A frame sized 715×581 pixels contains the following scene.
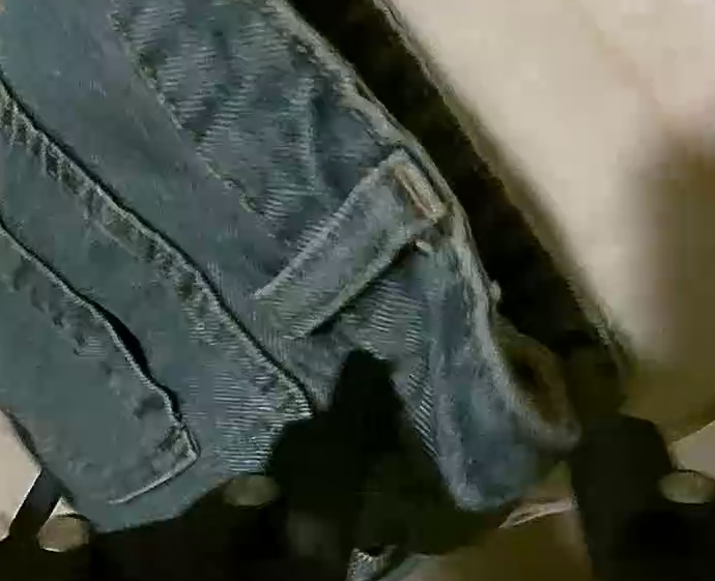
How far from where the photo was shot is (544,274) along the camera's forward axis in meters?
0.156

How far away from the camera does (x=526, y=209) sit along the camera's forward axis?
0.503 ft

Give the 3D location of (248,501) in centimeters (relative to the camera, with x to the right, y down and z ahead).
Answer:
(-1.6, 2.9, 8.4)

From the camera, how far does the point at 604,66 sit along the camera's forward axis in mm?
125

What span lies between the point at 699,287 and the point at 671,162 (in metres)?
0.032

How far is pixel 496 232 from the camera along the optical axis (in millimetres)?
154

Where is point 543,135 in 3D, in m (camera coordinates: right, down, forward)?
(0.043, -0.036, 0.142)

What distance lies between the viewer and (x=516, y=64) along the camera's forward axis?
13.7 centimetres

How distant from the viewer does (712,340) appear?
0.455 feet

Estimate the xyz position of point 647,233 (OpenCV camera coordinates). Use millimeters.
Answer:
(67, -12, 137)

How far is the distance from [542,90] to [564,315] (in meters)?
0.058

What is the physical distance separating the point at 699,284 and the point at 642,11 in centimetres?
6.5

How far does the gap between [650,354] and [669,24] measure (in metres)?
0.083

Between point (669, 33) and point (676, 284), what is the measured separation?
0.059 meters

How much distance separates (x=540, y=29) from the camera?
0.426 feet

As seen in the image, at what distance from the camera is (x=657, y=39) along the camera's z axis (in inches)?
4.51

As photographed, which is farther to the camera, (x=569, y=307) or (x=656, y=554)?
(x=569, y=307)

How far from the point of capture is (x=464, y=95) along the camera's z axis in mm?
149

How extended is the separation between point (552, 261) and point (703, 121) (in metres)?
0.053
